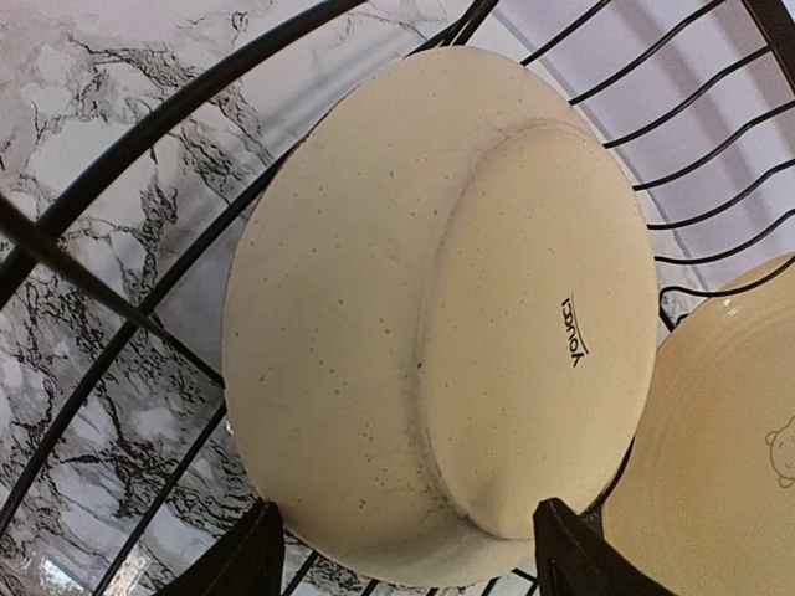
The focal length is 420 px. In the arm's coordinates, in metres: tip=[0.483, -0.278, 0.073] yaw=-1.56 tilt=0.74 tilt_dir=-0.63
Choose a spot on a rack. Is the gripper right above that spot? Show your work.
Rack: at (153, 127)
Spot straight below the gripper: (409, 524)
Error right in the picture ≈ -0.076 m
Error up in the picture ≈ 0.131 m
Picture right, in the arm's axes = (cos(yaw), sin(yaw)) = (cos(-1.56), sin(-1.56)) = (0.011, -1.000)
Picture up, in the arm's axes = (-sin(yaw), cos(yaw)) = (1.000, 0.011)
Move = error right × picture right + error up × picture up = -0.076 × (0.011, -1.000) + 0.131 × (1.000, 0.011) = (0.130, 0.077) m
New position = tip + move = (0.483, -0.278) + (0.130, 0.077) = (0.613, -0.201) m
Length of the move = √(0.130² + 0.077²) = 0.151 m
Lined up (within 0.02 m)? 0.151 ≥ 0.02, so no
